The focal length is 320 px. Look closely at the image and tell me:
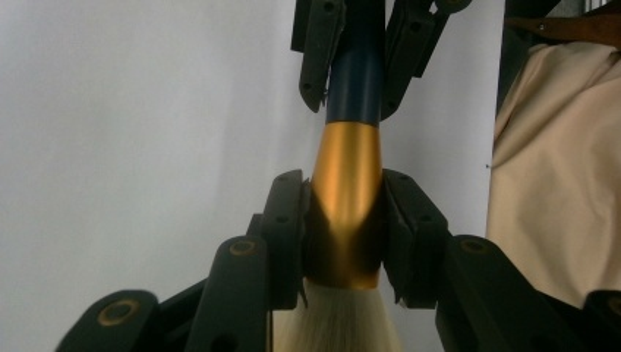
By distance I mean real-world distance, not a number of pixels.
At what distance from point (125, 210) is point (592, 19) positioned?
383 millimetres

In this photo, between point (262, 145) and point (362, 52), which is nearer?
point (362, 52)

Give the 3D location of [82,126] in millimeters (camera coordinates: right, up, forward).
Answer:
(-99, 21, 137)

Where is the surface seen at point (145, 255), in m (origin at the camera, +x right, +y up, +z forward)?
(-0.070, -0.034, 0.135)

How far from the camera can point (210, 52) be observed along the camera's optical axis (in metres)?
0.151

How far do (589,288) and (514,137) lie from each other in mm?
117

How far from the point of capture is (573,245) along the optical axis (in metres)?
0.223

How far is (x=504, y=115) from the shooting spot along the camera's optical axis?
263mm

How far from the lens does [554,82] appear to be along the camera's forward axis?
252mm

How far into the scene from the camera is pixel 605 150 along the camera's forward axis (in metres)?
0.224

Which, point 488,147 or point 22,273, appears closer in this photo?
point 22,273

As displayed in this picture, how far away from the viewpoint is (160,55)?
0.147 m

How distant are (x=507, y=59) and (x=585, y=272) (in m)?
0.183

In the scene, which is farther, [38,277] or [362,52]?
[38,277]

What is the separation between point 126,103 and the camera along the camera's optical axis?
142 mm

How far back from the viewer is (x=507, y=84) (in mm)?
269

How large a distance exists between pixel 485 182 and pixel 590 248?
0.125 metres

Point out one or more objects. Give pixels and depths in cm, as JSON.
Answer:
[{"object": "makeup brush", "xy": [349, 147], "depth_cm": 8.1}]
